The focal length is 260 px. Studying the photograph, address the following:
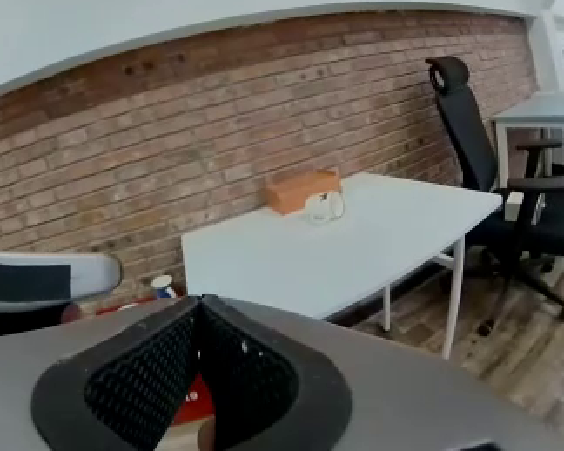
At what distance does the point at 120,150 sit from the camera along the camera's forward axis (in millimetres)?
753

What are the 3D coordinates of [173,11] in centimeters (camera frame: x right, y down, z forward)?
(-29.0, -64.1, 57.8)

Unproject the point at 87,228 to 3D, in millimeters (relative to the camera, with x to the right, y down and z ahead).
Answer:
(-677, 40, 777)

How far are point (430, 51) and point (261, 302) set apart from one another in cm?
151.0

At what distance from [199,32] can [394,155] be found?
1.002 m

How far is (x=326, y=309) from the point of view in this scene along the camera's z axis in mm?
471

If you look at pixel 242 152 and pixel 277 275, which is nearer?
pixel 277 275

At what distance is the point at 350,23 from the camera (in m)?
0.981

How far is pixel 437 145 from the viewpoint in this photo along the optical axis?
135.3 cm

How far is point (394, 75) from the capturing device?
1.138 m

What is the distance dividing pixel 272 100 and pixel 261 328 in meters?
0.975

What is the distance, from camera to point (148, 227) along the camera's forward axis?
86.7cm

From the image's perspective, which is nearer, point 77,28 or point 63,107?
point 77,28

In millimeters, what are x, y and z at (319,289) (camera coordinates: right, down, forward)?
(72, 121, 521)

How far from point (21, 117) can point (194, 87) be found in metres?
0.652

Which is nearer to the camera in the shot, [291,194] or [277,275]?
[277,275]

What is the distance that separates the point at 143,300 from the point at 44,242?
44.5 centimetres

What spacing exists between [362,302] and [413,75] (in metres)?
1.120

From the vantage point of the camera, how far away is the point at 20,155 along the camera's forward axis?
1.966 ft

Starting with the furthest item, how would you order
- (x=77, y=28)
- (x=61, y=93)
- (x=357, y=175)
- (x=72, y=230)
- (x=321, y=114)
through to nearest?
(x=357, y=175), (x=321, y=114), (x=72, y=230), (x=61, y=93), (x=77, y=28)

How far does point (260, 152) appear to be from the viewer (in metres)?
0.962

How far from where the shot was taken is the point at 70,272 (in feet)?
0.390

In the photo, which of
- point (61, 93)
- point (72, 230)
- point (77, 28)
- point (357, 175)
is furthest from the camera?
point (357, 175)
